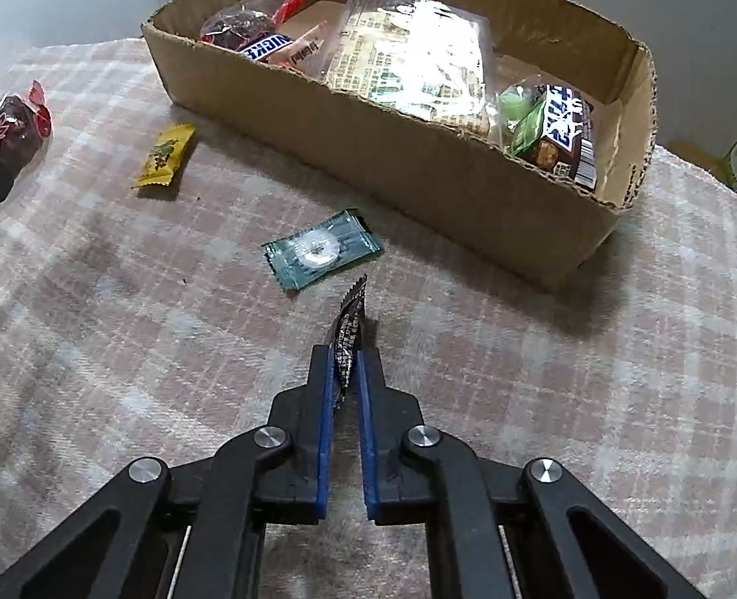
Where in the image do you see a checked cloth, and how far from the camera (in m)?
(109, 301), 0.159 m

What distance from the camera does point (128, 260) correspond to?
16.8 cm

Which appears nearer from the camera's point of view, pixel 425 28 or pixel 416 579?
pixel 416 579

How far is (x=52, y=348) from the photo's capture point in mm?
147

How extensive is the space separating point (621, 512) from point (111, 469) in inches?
8.27

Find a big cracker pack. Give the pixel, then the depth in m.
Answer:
[414, 55], 0.170 m

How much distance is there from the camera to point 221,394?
14.7 cm

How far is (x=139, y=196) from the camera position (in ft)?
0.602

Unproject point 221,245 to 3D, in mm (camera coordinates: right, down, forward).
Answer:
(-67, -24, 172)

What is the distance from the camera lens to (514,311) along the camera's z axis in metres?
0.163

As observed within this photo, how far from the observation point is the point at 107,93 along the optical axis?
0.220m

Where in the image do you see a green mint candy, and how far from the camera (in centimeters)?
[320, 248], 16.7 centimeters

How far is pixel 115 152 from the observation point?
0.196m

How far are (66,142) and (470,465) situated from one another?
0.968 feet

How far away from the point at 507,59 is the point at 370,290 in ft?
0.625

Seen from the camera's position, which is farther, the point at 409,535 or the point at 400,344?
the point at 400,344

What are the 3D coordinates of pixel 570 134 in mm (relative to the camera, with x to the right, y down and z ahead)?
(101, -78, 167)

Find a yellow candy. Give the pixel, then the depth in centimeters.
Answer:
(165, 154), 18.2 centimeters

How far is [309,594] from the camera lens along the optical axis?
0.115 m

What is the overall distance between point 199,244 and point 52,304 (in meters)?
0.089

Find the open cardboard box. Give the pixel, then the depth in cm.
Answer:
[402, 152], 13.8 cm

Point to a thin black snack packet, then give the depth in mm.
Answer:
(350, 319), 152 mm

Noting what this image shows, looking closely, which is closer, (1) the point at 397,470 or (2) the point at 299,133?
(1) the point at 397,470
